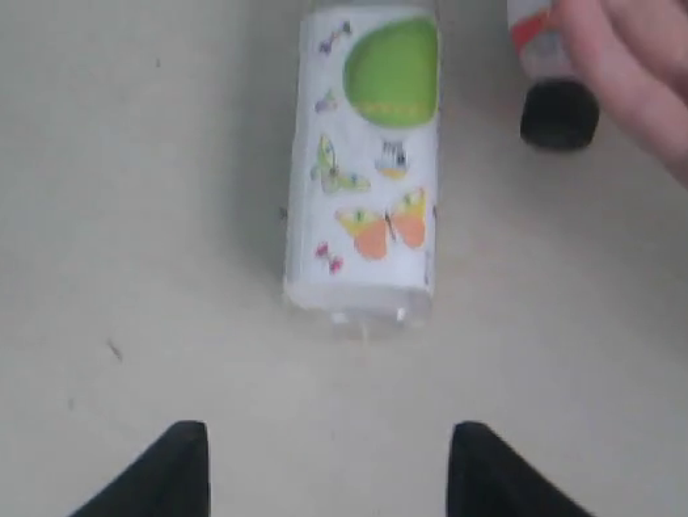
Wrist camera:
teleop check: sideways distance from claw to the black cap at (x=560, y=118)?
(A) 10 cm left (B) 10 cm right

(B) 10 cm right

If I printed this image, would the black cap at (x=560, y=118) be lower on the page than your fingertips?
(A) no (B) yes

(A) no

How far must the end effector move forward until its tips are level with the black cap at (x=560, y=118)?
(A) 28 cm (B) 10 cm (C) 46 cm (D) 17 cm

(D) 17 cm

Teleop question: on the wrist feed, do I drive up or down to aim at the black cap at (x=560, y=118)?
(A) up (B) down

(A) up

